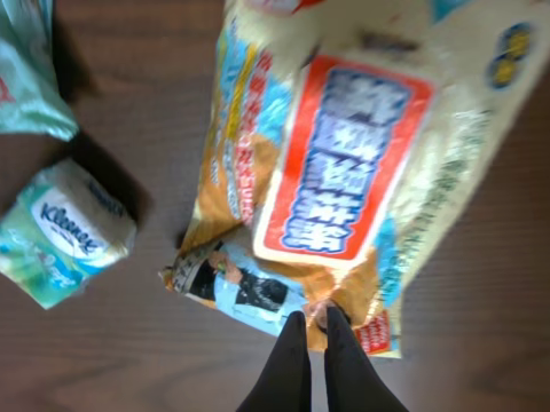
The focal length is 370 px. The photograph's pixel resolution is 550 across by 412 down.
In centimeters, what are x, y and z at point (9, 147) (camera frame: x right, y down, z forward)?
(-13.8, -3.1, 20.5)

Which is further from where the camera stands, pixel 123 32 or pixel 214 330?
pixel 214 330

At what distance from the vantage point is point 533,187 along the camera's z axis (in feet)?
0.576

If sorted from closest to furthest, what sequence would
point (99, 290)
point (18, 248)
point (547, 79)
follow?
point (547, 79)
point (18, 248)
point (99, 290)

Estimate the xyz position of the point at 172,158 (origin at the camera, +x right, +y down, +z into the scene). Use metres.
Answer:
(-0.052, -0.024, 0.195)

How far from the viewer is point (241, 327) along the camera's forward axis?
0.798 feet

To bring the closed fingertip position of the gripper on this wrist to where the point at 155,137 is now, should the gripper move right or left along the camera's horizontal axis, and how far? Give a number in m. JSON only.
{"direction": "left", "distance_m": 0.067}

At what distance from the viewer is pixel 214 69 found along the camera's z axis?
0.172 meters

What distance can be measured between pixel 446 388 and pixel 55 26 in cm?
30.7

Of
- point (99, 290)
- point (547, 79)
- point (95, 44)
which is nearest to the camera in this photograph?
point (547, 79)

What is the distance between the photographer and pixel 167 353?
0.262 metres

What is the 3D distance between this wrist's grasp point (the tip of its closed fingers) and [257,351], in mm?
170

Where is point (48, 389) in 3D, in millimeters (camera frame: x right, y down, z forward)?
(-172, 140, 297)

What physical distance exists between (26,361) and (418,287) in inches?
11.07

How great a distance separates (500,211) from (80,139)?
0.719ft

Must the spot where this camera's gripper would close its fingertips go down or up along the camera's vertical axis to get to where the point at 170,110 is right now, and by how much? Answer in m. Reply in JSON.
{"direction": "up", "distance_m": 0.081}

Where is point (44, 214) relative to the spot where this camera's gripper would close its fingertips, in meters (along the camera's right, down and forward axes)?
(-0.114, -0.030, 0.085)

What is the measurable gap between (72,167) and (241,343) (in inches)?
5.79

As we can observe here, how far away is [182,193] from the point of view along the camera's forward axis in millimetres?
204

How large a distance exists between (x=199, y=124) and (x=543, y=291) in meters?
0.212

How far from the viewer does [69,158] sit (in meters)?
0.203

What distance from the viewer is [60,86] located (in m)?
0.186

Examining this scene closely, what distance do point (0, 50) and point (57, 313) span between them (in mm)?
172

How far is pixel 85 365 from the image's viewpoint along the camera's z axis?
27.9 cm

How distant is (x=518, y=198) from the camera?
0.179 meters

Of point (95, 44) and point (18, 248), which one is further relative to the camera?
point (18, 248)

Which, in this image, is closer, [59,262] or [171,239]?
[59,262]
